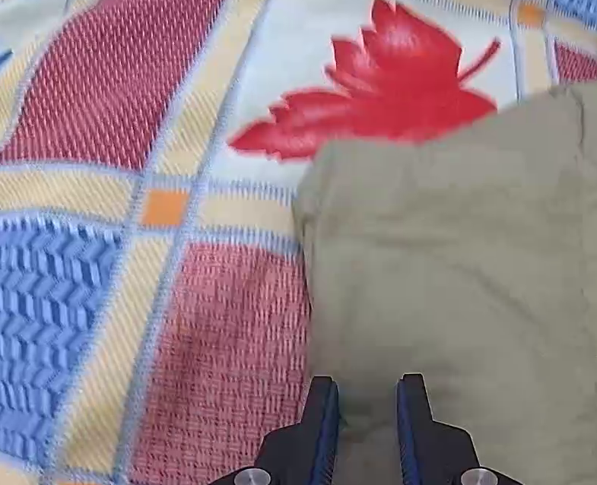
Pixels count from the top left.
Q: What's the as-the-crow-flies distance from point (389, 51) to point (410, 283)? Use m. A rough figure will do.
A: 0.16 meters
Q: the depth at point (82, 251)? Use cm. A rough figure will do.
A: 18 centimeters
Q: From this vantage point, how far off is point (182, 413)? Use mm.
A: 151 millimeters
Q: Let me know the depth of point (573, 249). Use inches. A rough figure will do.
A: 6 inches
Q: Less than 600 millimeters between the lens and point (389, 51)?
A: yep
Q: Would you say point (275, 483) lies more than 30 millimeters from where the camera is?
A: yep
